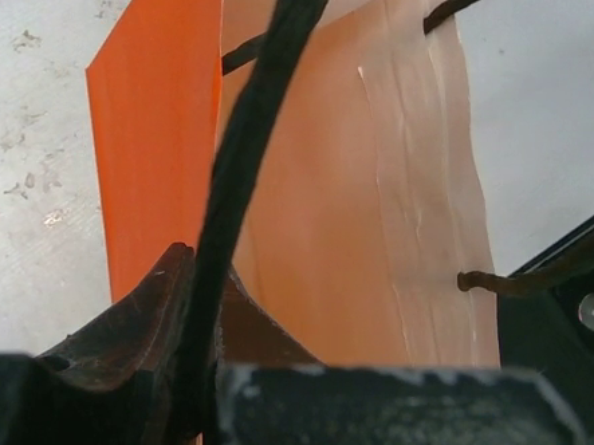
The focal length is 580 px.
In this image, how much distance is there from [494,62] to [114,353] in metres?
0.469

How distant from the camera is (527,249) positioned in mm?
486

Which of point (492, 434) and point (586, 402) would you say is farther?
point (586, 402)

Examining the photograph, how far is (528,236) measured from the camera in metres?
0.487

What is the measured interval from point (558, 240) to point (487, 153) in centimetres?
9.0

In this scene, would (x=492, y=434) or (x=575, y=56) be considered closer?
(x=492, y=434)

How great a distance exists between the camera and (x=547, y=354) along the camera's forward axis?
0.483 m

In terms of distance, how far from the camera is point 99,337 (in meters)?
0.084

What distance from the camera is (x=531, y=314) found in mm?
482

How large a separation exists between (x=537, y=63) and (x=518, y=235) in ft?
0.461

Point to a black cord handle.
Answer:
(259, 105)

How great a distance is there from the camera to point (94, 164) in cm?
41.3

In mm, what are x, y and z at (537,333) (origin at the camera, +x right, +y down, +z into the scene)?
(184, 85, 482)

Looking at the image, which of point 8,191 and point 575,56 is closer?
point 8,191

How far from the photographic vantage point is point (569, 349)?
487mm

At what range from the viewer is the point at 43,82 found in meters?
0.406

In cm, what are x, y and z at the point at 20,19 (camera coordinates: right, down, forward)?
(-20.6, -15.2, 40.3)

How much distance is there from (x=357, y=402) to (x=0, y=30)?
0.456 metres
